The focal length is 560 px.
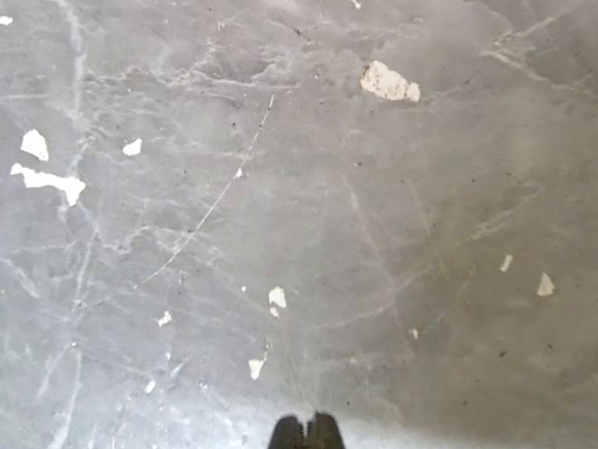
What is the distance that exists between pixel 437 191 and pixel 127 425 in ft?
0.33

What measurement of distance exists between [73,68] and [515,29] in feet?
0.40

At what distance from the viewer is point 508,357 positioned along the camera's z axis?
5.59 inches

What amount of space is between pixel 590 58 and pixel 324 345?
0.09 metres

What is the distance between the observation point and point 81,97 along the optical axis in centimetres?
15.9

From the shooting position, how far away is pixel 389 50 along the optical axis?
5.62 inches

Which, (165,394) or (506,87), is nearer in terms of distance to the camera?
(506,87)

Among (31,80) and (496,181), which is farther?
(31,80)

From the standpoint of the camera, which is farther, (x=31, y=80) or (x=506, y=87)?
(x=31, y=80)

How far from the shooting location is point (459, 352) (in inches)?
5.67

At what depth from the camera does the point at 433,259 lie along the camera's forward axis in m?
0.14

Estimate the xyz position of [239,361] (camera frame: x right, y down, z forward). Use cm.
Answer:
(-1.5, 3.2, 15.4)

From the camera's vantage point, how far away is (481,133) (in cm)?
14.0

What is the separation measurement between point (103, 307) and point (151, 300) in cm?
1.4

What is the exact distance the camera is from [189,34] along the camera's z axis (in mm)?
153

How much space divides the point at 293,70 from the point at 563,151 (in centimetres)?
7.0

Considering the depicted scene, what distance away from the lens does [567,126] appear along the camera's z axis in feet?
0.45

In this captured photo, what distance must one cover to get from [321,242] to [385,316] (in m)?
0.02

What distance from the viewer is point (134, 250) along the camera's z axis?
0.519ft

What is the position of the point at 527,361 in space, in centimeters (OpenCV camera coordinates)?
(5.4, 2.9, 14.1)

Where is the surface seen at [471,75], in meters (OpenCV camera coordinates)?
(0.044, -0.035, 0.139)
